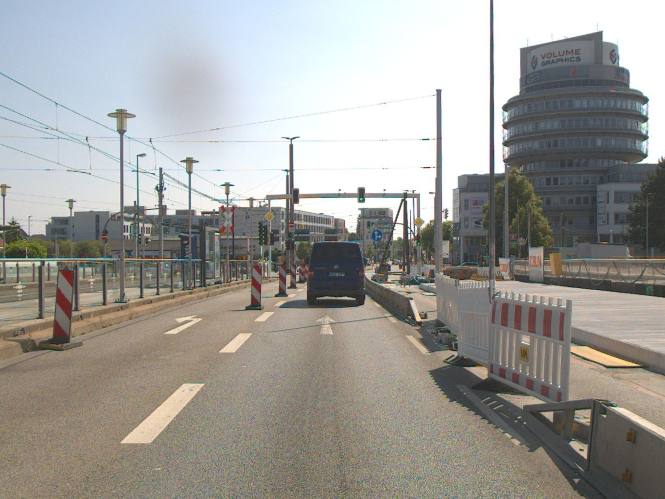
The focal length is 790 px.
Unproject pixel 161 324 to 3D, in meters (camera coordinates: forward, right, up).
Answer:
(17.30, -3.75, -1.56)

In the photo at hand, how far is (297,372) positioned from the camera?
10.2 meters

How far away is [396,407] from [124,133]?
13486mm

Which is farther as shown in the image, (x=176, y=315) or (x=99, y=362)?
(x=176, y=315)

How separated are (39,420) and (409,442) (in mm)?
3378

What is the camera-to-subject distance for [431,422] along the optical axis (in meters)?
7.28

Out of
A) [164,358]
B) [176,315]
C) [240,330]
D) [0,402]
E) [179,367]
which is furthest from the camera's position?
[176,315]

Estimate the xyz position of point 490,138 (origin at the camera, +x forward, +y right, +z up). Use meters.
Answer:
(26.54, 5.32, 3.56)

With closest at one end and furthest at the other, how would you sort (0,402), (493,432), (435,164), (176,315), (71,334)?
(493,432) → (0,402) → (71,334) → (176,315) → (435,164)

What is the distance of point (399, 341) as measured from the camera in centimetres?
1418

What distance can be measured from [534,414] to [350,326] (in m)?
9.75

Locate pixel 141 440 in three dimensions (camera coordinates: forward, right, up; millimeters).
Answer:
(6482, -1573, -1490)

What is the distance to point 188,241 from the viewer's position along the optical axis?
30.3 m

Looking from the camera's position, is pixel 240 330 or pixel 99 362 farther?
pixel 240 330

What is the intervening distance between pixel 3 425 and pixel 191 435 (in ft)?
5.74

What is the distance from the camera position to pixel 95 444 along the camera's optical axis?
6311 millimetres

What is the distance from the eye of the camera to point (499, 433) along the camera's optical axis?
6.82m

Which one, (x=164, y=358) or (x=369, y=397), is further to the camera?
(x=164, y=358)

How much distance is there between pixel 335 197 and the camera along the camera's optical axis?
185ft

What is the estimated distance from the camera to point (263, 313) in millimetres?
20898

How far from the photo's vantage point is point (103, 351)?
1246 cm

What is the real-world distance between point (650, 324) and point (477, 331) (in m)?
6.63

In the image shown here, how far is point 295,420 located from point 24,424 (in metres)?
2.42
